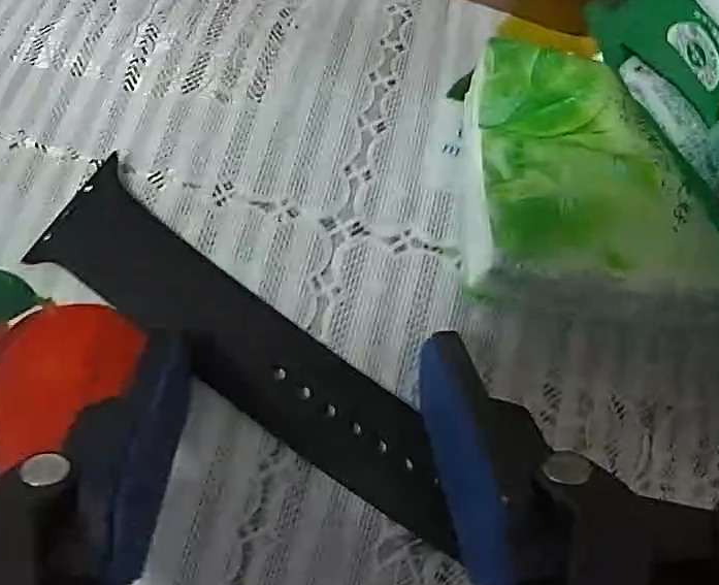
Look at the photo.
Operator: From where this photo was taken, how far away is point (206, 489)?
A. 6 centimeters
B. 3 centimeters
C. 12 centimeters
D. 2 centimeters
Robot: C
Operator: What's the depth to point (590, 253)?
A. 6 centimeters
B. 11 centimeters
C. 1 centimeter
D. 3 centimeters
Robot: B
Operator: Distance of point (494, 137) from the lens?
A. 6 centimeters
B. 12 centimeters
Robot: B
Operator: how far away is point (388, 161) from the camera in this shot
A. 14 centimeters
B. 8 centimeters
C. 4 centimeters
Robot: A
Operator: I'd like to know how much farther point (18, 208) is than point (161, 409) from where the camera is.
A. 30 centimeters
B. 7 centimeters
C. 14 centimeters
D. 3 centimeters
Robot: D
Operator: In this picture, how far from the camera is point (677, 267)?
A. 5 centimeters
B. 3 centimeters
C. 7 centimeters
D. 11 centimeters
Robot: D
